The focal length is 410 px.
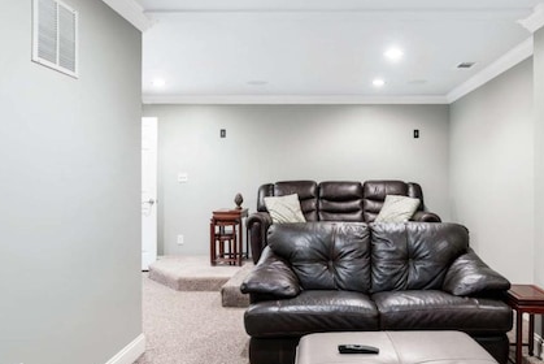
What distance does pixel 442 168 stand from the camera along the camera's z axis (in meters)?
5.95

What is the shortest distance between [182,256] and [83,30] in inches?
163

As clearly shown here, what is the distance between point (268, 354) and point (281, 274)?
513 millimetres

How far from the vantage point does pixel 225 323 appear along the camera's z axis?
147 inches

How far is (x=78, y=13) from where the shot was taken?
2.41m

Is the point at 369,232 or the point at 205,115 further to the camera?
the point at 205,115

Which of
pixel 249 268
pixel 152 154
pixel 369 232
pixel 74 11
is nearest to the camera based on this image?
pixel 74 11

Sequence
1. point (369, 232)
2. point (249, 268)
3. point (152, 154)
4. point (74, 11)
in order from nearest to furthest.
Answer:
1. point (74, 11)
2. point (369, 232)
3. point (249, 268)
4. point (152, 154)

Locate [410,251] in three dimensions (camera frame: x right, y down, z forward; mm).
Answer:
(1079, 539, 3078)

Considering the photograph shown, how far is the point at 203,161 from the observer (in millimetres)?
6240

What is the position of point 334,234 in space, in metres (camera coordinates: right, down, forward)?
(0.50, 0.42, 3.21)

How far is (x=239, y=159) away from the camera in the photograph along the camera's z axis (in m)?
6.20

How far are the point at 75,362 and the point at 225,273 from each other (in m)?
2.64

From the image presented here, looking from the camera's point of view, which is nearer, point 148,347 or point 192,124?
point 148,347

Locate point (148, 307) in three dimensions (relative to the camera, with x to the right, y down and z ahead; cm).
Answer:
(-121, 126, 427)

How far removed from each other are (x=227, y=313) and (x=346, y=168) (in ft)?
9.82

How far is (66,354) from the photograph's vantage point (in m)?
2.26

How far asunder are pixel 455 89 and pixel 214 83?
3196 millimetres

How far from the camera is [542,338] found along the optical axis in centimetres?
263

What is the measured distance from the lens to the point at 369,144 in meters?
6.07

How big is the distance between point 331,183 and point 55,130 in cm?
408

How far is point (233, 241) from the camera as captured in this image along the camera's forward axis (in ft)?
18.6

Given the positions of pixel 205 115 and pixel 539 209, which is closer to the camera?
pixel 539 209
